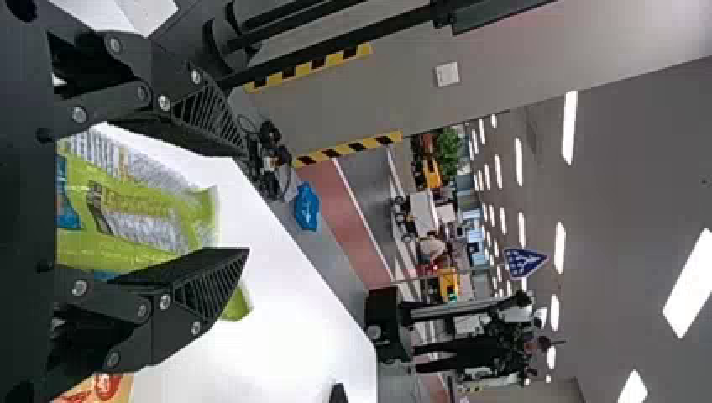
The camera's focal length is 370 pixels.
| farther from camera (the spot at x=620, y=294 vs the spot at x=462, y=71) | the spot at x=620, y=294 |
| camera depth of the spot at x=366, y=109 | 2.27 meters |
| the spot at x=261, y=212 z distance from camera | 0.64 meters |
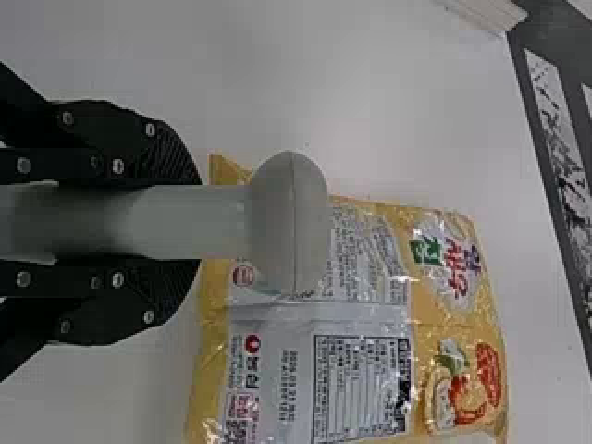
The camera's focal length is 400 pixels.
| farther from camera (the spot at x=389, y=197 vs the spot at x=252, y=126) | the spot at x=389, y=197 |
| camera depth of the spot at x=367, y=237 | 0.27 meters |
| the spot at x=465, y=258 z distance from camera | 0.31 meters |
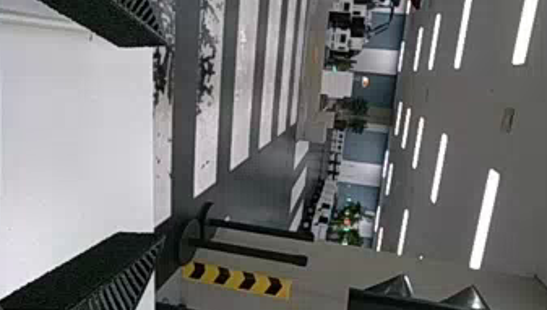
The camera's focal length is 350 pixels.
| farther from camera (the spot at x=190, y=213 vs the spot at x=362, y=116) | the spot at x=362, y=116 |
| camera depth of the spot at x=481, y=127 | 4.37 meters |
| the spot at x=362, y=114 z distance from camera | 12.25 meters |
